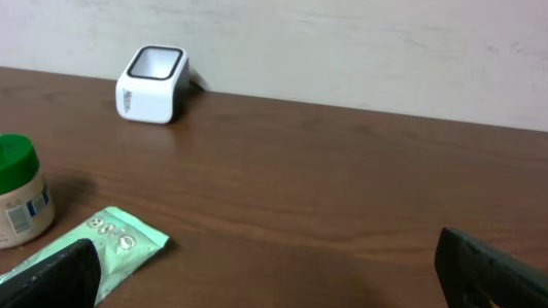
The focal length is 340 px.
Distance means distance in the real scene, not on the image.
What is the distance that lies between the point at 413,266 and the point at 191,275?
197 millimetres

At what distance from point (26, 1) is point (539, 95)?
879mm

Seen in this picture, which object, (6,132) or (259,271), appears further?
(6,132)

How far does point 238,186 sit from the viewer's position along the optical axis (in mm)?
383

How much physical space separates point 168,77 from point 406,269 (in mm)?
382

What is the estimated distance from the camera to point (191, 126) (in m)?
0.495

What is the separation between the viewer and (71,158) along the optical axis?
0.402 meters

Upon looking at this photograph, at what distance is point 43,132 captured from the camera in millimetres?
444

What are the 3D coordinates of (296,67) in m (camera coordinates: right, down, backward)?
(0.037, -0.147, -0.562)

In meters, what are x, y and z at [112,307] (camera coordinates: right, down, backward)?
(-0.122, 0.116, -0.250)

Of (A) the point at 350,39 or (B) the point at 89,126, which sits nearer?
(B) the point at 89,126

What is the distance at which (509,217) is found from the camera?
37.6 cm

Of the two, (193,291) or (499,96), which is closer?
(193,291)

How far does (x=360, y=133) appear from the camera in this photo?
0.517 metres

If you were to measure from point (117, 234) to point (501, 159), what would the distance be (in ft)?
1.647

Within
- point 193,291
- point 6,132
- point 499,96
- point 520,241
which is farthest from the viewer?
point 499,96

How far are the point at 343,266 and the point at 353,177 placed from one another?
14.1 centimetres

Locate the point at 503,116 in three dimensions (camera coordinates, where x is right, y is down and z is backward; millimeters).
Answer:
(378, -62, -561)

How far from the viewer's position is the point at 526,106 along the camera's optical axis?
0.548 meters

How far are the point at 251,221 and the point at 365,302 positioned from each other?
126 mm

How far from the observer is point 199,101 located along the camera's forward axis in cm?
56.6

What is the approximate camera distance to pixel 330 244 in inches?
12.64

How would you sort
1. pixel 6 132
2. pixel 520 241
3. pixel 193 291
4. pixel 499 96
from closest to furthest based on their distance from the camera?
1. pixel 193 291
2. pixel 520 241
3. pixel 6 132
4. pixel 499 96
